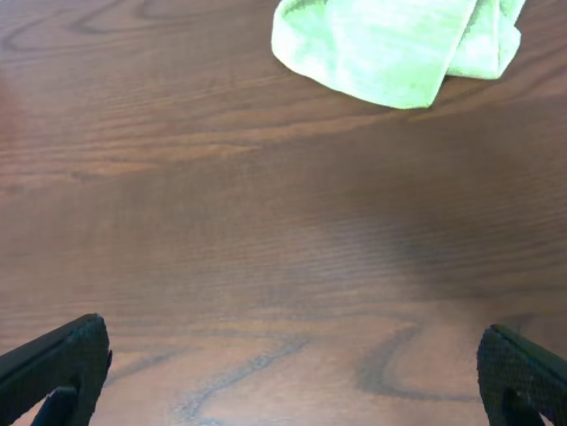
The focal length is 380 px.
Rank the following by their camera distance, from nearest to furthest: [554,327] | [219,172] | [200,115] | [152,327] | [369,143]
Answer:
1. [554,327]
2. [152,327]
3. [369,143]
4. [219,172]
5. [200,115]

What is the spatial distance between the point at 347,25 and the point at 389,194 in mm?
180

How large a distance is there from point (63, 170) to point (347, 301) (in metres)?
0.33

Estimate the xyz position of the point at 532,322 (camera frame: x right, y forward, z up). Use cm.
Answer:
(17.4, 26.2, -7.6)

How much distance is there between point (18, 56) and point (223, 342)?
0.48m

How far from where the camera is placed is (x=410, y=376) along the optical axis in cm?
26.6

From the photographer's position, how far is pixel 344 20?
1.253 ft

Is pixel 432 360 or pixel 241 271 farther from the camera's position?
pixel 241 271

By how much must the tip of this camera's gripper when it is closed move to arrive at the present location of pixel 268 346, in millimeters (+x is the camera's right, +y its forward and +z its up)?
(-13, 200, -67)

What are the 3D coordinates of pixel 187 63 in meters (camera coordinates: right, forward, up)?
(-0.110, 0.437, 0.170)

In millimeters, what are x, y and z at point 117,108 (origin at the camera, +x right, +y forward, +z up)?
(-186, 432, 117)

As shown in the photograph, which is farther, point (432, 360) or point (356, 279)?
point (356, 279)

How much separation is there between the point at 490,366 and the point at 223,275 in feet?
0.84

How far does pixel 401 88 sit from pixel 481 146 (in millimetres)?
89

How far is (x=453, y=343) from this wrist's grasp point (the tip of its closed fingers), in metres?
0.22

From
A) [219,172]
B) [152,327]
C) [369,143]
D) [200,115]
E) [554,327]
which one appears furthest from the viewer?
[200,115]

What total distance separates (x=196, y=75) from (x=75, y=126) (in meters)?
0.15

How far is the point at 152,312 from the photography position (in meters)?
0.33

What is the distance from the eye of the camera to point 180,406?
29.1 centimetres

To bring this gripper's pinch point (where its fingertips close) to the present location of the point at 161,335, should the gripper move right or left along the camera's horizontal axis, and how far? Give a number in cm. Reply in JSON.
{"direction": "left", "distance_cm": 10.2}

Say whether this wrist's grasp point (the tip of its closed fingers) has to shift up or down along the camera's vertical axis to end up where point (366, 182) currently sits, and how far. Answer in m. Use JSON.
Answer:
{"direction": "up", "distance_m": 0.061}

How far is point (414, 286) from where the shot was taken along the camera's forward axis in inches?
11.36

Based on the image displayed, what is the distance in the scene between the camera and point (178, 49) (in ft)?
1.47

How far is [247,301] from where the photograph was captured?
1.025ft

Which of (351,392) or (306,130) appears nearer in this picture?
(351,392)

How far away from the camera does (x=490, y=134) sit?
32.4cm

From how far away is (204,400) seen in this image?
0.949ft
